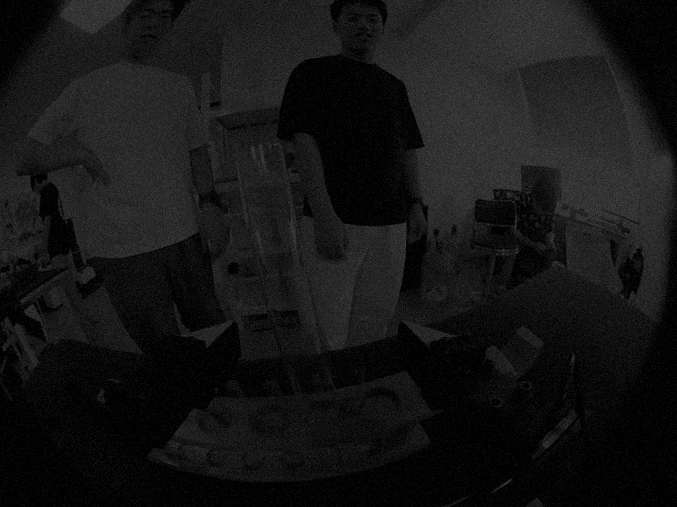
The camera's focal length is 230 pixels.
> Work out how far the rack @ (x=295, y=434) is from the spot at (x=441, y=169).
2277mm
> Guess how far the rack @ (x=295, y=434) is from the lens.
79mm
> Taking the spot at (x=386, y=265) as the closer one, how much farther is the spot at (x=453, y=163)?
1090mm
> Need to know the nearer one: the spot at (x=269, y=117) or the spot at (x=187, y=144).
the spot at (x=187, y=144)
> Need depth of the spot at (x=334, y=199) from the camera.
649mm
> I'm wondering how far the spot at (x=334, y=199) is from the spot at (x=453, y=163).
1853mm
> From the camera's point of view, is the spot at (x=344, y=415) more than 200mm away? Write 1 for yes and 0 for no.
0
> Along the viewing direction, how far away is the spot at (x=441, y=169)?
1864mm
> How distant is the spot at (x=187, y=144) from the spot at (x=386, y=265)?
780mm
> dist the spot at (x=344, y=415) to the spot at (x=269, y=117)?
1730mm
